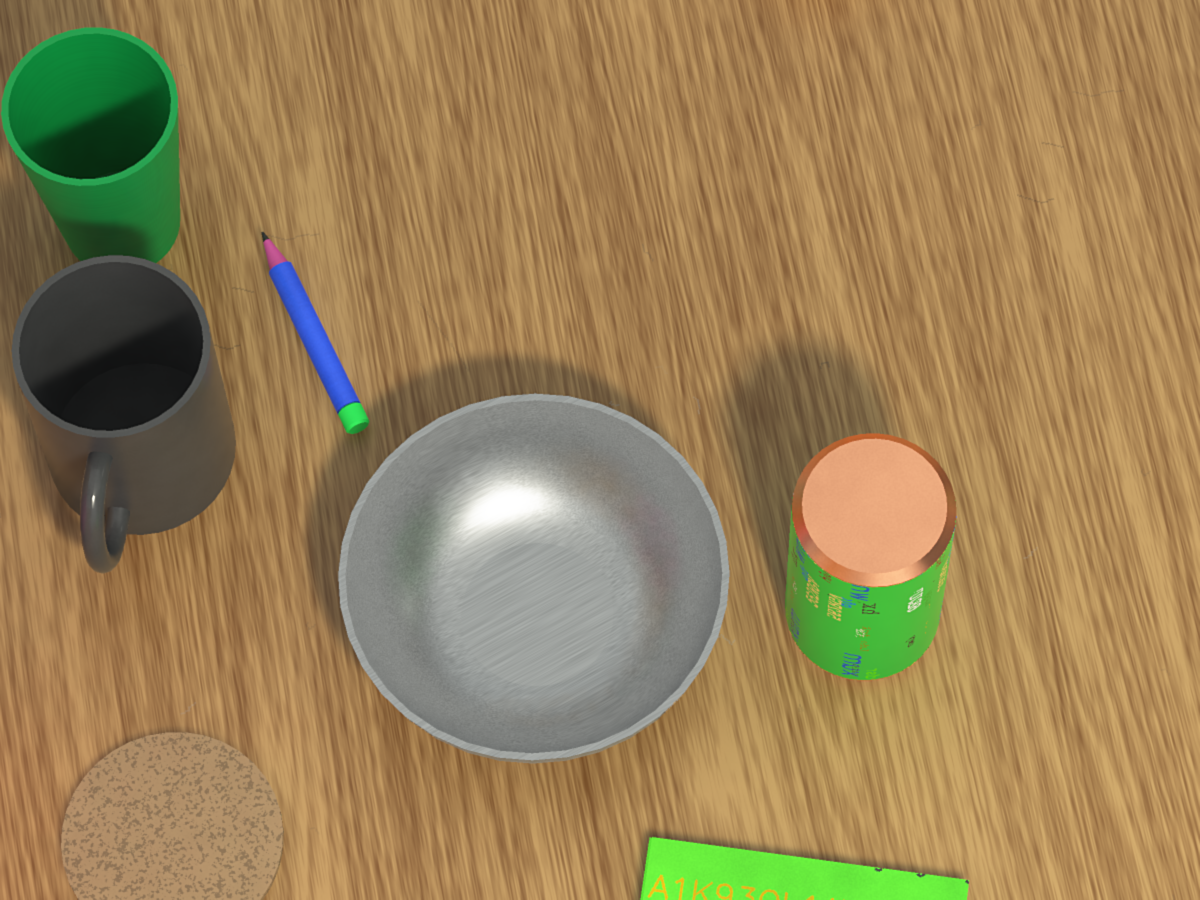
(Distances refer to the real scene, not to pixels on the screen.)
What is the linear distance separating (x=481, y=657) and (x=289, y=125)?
269mm

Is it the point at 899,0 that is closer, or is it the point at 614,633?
the point at 614,633

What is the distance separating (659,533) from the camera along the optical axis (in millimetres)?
1827

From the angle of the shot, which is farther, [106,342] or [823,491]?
[106,342]

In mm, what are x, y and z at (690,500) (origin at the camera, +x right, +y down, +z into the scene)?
(38, 21, 1809)

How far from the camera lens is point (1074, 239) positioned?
1895 millimetres

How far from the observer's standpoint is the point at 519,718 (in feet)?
5.926

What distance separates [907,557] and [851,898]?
0.157 m

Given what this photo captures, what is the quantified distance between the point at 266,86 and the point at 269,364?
0.136 metres

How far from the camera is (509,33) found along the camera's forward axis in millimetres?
1939

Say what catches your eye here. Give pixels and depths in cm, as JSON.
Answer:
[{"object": "cup", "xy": [95, 132], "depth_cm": 188.1}, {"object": "marker", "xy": [315, 340], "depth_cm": 187.1}]

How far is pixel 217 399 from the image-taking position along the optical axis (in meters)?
1.797

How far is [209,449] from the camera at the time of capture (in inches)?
71.35

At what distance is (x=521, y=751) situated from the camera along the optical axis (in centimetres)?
177.9

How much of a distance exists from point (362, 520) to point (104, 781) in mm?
154

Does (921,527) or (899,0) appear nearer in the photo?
(921,527)

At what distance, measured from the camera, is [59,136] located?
1866 mm

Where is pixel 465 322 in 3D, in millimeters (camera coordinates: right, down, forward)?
(-59, -56, 1885)
